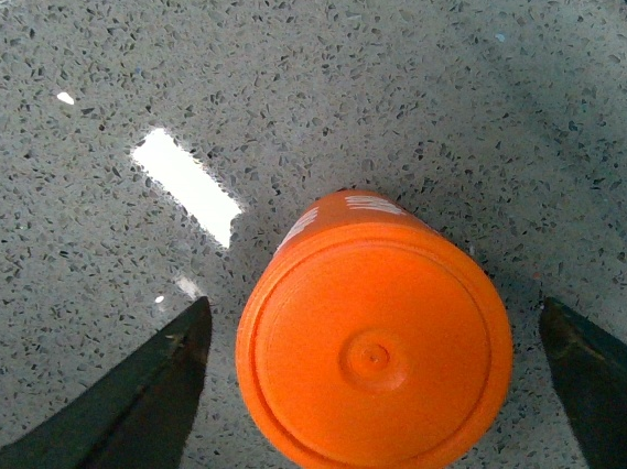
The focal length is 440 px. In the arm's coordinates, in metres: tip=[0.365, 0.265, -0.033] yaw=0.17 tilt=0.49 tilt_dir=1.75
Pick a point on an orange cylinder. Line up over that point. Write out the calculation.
Orange cylinder: pixel (375, 352)
Spot straight below the gripper: (365, 308)
Offset right in the picture ≈ -0.001 m
Offset up in the picture ≈ 0.000 m
Picture right, in the arm's axes = (cos(yaw), sin(yaw)) = (cos(0.17), sin(0.17)) = (0.986, 0.169)
Picture up, in the arm's axes = (-sin(yaw), cos(yaw)) = (-0.169, 0.986)
Move = offset right * picture right + offset up * picture up = -0.001 * (0.986, 0.169) + 0.000 * (-0.169, 0.986) = (-0.001, 0.000) m
New position = tip + move = (0.365, 0.265) + (-0.001, 0.000) = (0.364, 0.265) m
Distance to move = sqrt((-0.001)^2 + 0.000^2) = 0.001 m
Already lined up (within 0.02 m)? 0.001 < 0.02, so yes
